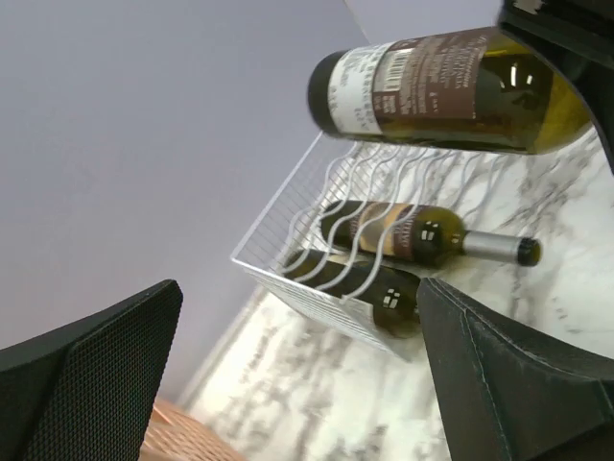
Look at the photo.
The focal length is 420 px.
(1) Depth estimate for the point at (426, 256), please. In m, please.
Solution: 0.46
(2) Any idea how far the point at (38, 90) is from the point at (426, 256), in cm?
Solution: 51
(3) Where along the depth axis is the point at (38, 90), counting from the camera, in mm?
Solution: 525
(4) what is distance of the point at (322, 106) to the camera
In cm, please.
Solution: 31
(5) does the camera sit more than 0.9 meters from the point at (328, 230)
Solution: No.
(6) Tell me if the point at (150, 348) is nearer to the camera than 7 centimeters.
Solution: No.
